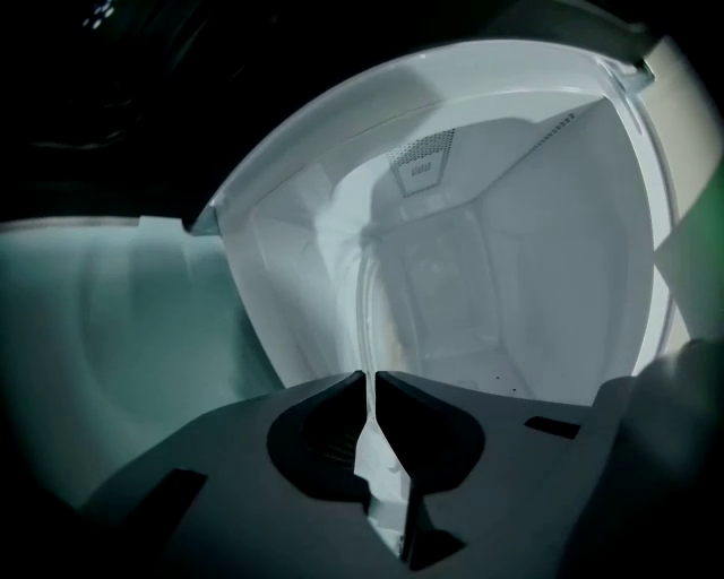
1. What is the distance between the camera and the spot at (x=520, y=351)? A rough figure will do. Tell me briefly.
That's 208mm.
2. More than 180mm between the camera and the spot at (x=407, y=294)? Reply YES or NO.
YES
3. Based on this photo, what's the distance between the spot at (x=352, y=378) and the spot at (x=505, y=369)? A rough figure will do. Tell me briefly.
About 283mm apart.
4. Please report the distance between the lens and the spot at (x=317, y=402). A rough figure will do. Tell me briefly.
Its depth is about 65mm.
